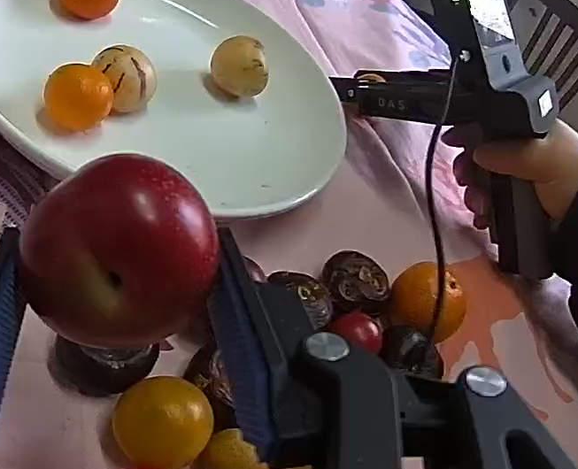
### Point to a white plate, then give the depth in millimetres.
(211, 172), 308 mm

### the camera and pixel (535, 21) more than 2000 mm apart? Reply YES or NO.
NO.

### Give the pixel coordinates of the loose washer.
Not found.

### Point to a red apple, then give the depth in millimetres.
(119, 248), 95 mm

